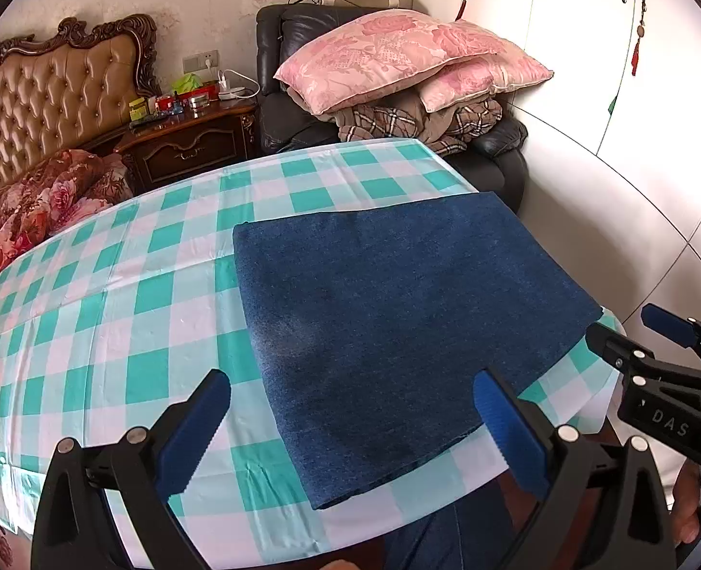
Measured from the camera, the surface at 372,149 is 0.527 m away.
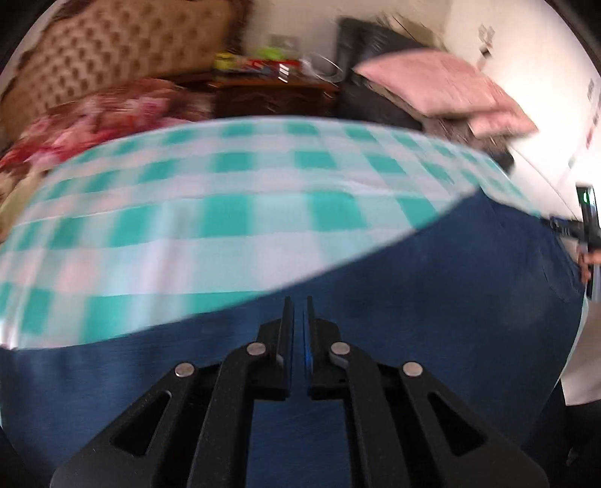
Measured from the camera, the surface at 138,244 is 0.182 m away.
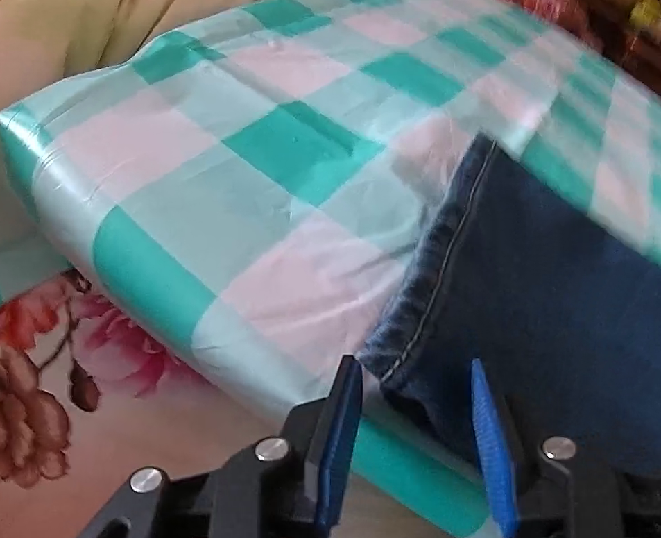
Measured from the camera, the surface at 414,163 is 0.198 m away.
